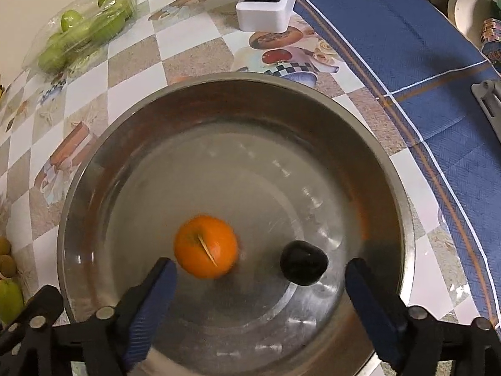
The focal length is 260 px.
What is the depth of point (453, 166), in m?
0.160
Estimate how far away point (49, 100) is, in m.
0.238
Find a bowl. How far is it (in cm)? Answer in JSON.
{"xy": [102, 174], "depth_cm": 17.0}
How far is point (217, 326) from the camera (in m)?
0.151
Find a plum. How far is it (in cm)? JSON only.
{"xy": [304, 263], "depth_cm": 13.3}
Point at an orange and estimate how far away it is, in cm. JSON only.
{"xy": [205, 247], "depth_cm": 13.5}
